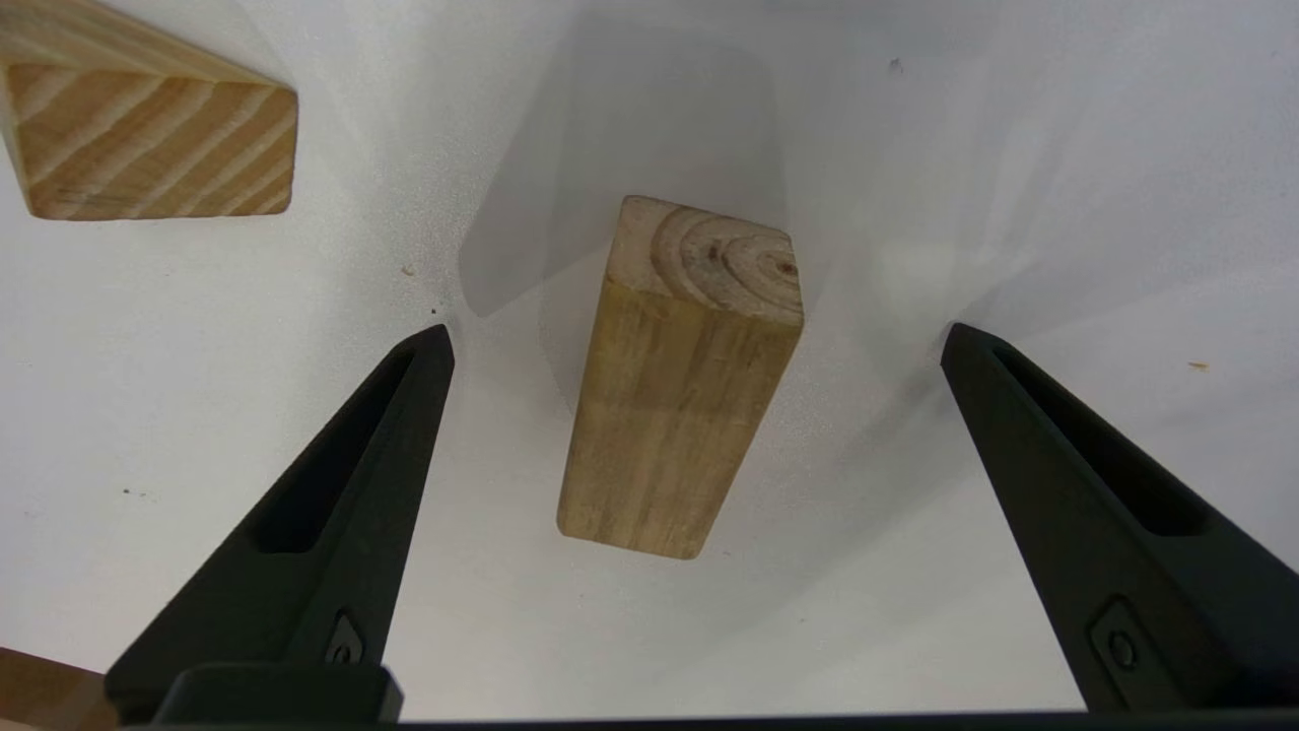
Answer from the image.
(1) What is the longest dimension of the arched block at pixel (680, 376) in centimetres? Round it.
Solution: 6 cm
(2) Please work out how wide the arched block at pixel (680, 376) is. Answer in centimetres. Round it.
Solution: 3 cm
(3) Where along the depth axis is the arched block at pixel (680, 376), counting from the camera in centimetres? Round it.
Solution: 10 cm
